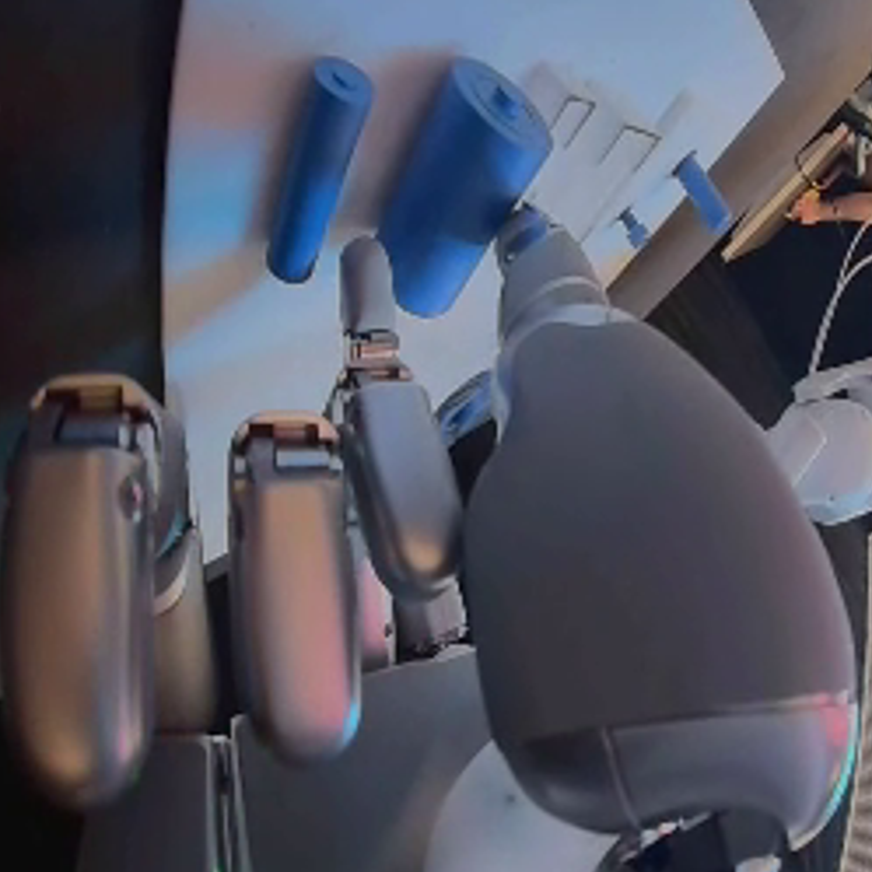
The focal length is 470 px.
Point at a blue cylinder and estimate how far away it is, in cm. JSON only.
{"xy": [341, 99], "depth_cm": 8.9}
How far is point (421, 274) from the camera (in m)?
0.142
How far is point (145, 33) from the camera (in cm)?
6.7
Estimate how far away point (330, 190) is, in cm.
10.6
